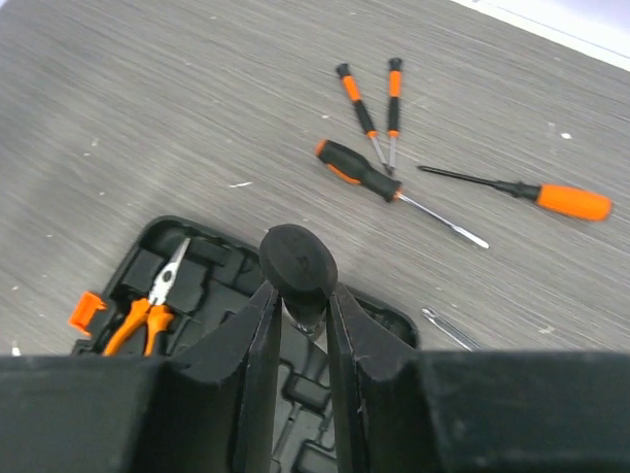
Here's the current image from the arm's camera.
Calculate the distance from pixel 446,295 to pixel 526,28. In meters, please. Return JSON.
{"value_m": 0.330}
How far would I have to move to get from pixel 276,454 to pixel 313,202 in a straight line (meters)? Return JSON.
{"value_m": 0.245}
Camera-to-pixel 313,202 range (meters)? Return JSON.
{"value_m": 0.434}
